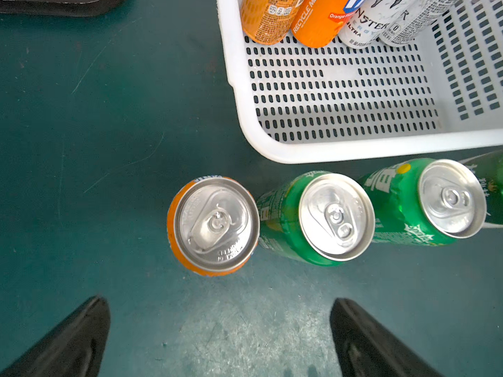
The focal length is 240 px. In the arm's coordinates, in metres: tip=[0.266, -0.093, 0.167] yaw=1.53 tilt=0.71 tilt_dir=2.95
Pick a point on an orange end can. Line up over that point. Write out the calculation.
Orange end can: pixel (213, 214)
Going straight down, the gripper lands at: (202, 266)
Offset right in the picture ~ 0.001 m
Offset up in the picture ~ 0.040 m
Picture right, in the arm's axes = (cos(yaw), sin(yaw)) = (cos(1.53), sin(1.53)) = (0.041, 0.999)
Picture up, in the arm's axes = (-sin(yaw), cos(yaw)) = (-0.999, 0.041)
Move = offset right * picture right + offset up * picture up = 0.001 * (0.041, 0.999) + 0.040 * (-0.999, 0.041) = (-0.040, 0.003) m
Target = tip + move = (0.266, -0.093) + (-0.040, 0.003) = (0.226, -0.090) m
Length of the move = sqrt((-0.040)**2 + 0.003**2) = 0.040 m
Lined up before the move (within 0.02 m)? 0.040 >= 0.02, so no
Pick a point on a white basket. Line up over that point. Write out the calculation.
White basket: pixel (465, 89)
Going straight down, the gripper lands at: (202, 266)
Offset right in the picture ~ 0.323 m
Offset up in the picture ~ 0.191 m
Picture right, in the arm's axes = (cos(yaw), sin(yaw)) = (cos(1.53), sin(1.53)) = (0.041, 0.999)
Picture up, in the arm's axes = (-sin(yaw), cos(yaw)) = (-0.999, 0.041)
Move = offset right * picture right + offset up * picture up = 0.323 * (0.041, 0.999) + 0.191 * (-0.999, 0.041) = (-0.178, 0.331) m
Target = tip + move = (0.266, -0.093) + (-0.178, 0.331) = (0.088, 0.238) m
Length of the move = sqrt((-0.178)**2 + 0.331**2) = 0.376 m
Lined up before the move (within 0.02 m)? 0.376 >= 0.02, so no
